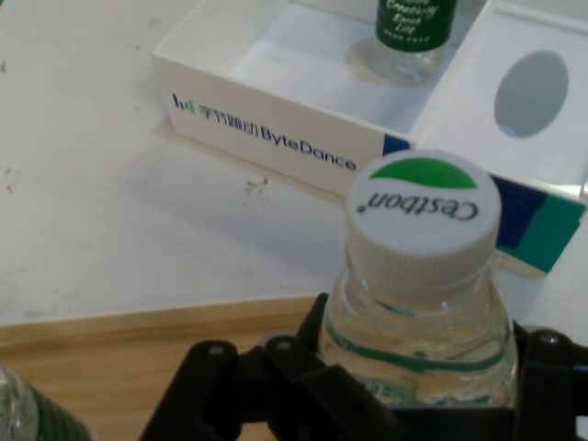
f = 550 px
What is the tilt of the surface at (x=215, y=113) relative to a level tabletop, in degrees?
Roughly 90 deg.

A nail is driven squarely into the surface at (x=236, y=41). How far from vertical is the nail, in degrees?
Roughly 89 deg.

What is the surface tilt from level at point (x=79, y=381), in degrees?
Roughly 1 deg.

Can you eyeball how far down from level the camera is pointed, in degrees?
Roughly 55 deg.

